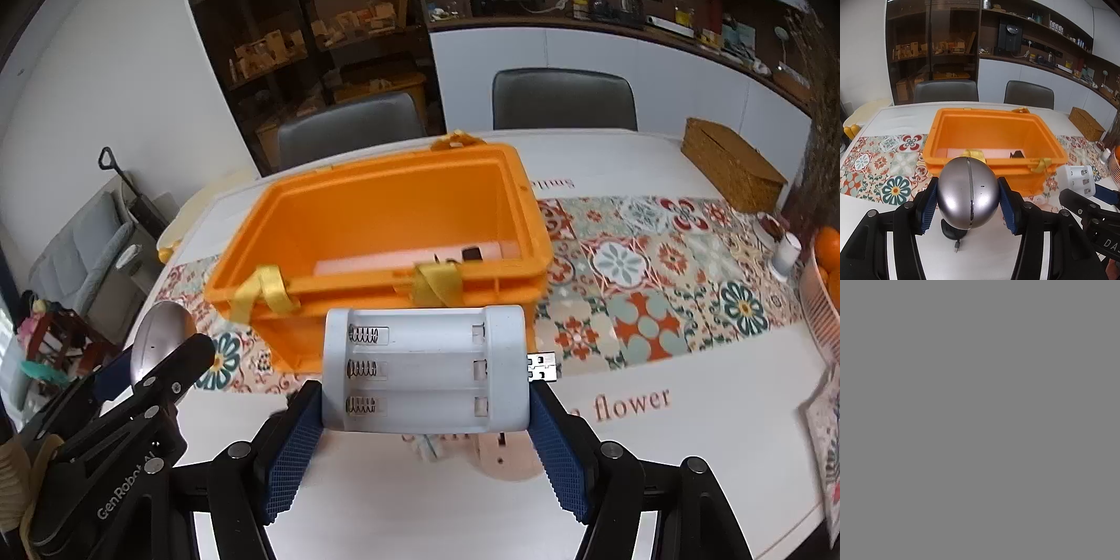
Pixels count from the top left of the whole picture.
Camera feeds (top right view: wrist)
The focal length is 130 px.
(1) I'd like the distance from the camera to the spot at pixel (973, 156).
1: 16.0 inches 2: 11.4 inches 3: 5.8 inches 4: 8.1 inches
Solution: 4
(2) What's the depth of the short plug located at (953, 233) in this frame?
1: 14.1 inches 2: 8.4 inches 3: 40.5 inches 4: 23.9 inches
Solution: 2
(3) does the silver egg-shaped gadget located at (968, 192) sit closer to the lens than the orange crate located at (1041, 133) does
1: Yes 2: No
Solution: 1
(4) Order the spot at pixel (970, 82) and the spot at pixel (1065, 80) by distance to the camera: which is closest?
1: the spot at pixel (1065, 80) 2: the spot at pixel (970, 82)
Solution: 2
